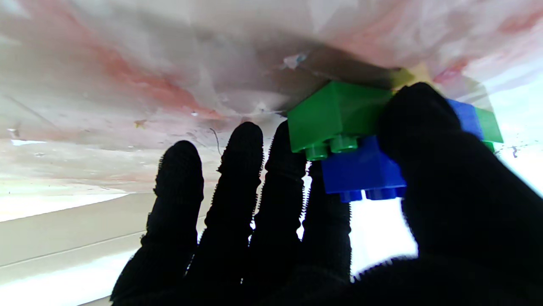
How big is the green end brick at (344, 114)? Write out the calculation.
Actual size ≈ 4.3 cm
Endpoints: (292, 151), (380, 89)
Size in pixels = √((380 − 292)² + (151 − 89)²) = 108 px
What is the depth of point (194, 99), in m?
0.089
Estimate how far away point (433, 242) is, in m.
0.055
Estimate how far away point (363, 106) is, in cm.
8.4
